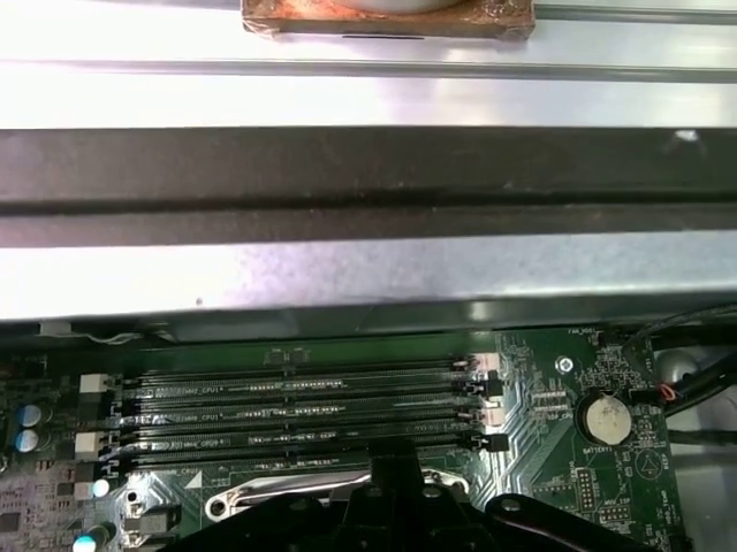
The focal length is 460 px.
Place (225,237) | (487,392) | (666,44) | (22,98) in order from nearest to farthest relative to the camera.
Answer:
(225,237) < (487,392) < (22,98) < (666,44)

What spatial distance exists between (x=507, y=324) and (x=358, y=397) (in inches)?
2.72

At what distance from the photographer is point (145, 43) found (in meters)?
0.233

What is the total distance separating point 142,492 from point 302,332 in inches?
3.36

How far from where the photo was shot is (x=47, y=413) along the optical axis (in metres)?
0.173

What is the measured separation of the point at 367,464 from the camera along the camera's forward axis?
0.593 feet

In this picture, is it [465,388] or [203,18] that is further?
[203,18]

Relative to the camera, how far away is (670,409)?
20.9 cm

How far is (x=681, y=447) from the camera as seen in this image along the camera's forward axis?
0.698ft

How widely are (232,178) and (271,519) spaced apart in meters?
0.079

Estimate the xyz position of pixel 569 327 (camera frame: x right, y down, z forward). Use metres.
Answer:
(0.090, 0.021, 0.203)

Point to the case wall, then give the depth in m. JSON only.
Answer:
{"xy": [369, 277], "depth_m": 0.045}

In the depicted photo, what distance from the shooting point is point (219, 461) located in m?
0.177

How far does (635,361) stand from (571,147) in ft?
0.619

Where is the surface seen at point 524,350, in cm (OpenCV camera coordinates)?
(6.9, 3.0, 19.8)

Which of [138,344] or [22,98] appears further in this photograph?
[22,98]

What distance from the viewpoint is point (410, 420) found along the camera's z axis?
0.185 meters

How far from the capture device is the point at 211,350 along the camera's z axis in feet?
0.606
